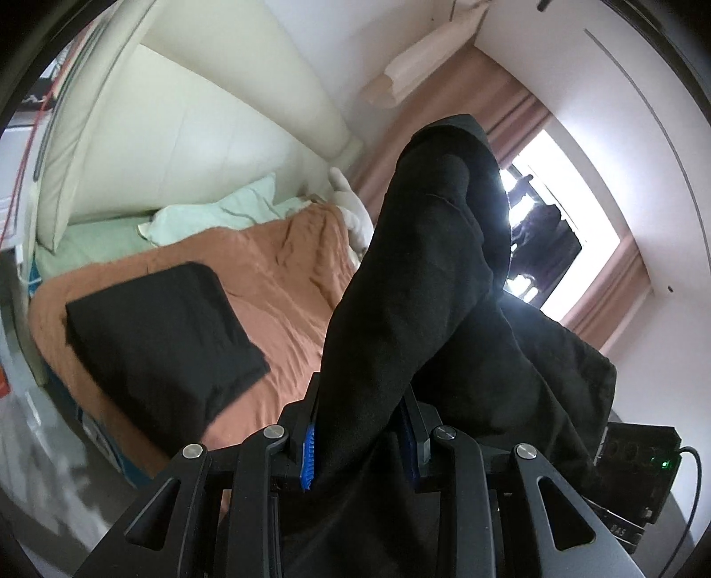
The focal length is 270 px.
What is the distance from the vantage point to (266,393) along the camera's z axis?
48.9 centimetres

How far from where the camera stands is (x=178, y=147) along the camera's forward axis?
454 millimetres

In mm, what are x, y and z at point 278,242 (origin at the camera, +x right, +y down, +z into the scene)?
(-279, -236, 939)

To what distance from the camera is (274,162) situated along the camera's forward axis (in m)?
0.915

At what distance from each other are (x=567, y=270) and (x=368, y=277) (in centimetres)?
264.8

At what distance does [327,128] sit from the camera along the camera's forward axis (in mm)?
1151

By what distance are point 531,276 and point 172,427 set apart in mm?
2537

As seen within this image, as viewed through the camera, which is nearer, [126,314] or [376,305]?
[376,305]

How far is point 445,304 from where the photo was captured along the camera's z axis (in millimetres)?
98

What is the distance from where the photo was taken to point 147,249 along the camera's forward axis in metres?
0.490

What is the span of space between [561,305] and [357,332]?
8.282ft

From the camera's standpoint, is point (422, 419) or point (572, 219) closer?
point (422, 419)

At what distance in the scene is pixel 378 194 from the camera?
5.567ft

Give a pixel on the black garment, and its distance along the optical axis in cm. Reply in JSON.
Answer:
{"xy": [426, 266], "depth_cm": 9.3}

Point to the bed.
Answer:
[276,284]

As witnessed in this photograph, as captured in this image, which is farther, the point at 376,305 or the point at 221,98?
the point at 221,98

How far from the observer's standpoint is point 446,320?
0.099 metres

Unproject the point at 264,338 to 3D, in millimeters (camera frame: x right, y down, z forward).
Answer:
(-213, 72, 612)

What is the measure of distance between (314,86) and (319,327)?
0.922m
